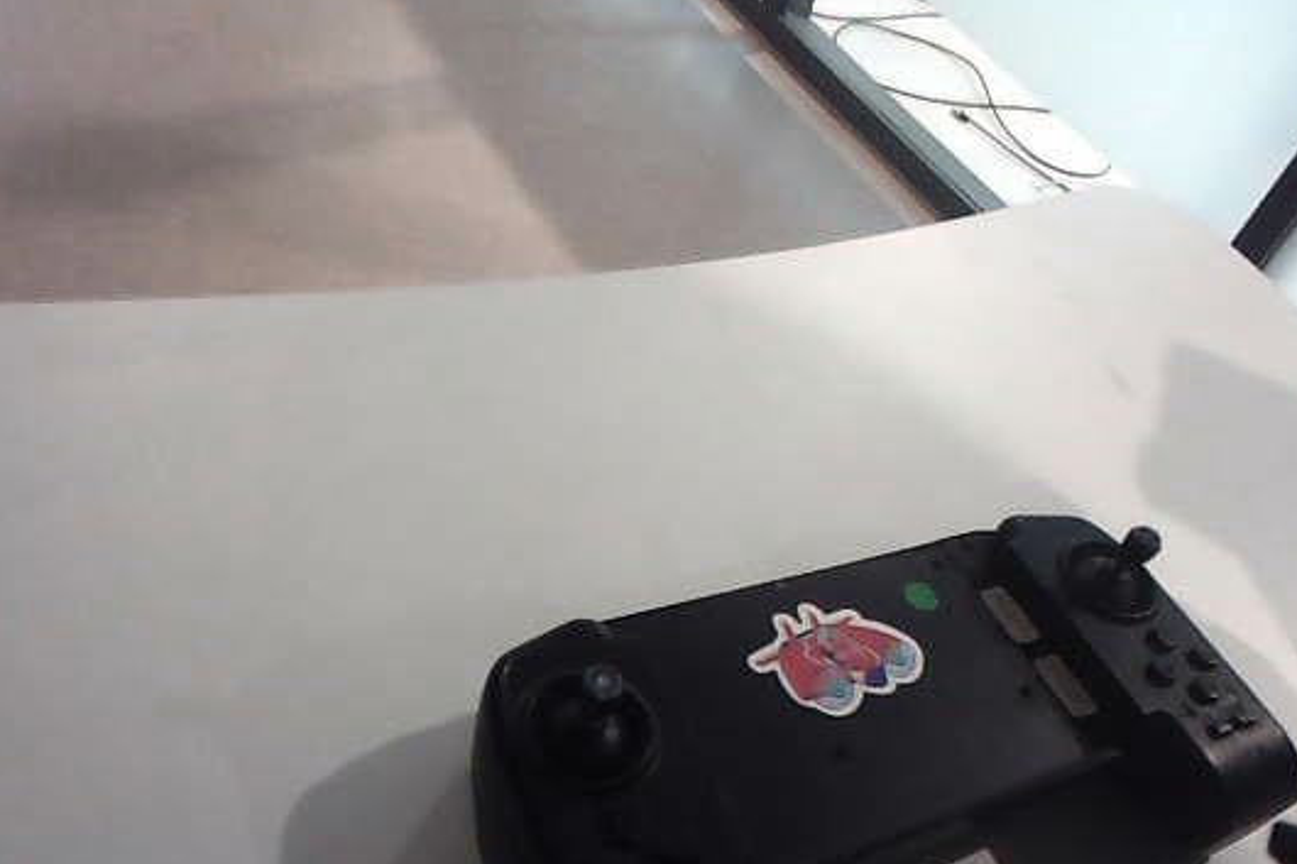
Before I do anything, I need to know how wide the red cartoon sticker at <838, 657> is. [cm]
3.6 cm
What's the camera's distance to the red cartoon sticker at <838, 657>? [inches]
12.2 in
